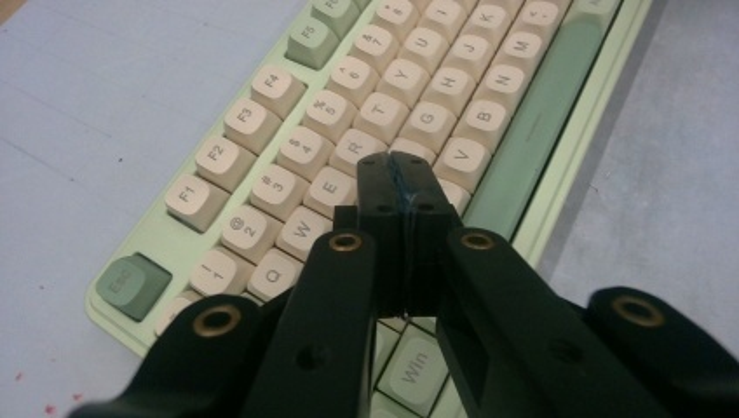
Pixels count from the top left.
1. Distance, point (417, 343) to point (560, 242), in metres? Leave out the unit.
0.074
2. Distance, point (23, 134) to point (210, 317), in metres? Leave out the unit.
0.247
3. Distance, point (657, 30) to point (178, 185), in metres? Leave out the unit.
0.227
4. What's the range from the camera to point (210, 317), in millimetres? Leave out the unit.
62
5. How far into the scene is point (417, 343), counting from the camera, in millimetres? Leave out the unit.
118
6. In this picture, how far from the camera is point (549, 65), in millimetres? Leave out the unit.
149
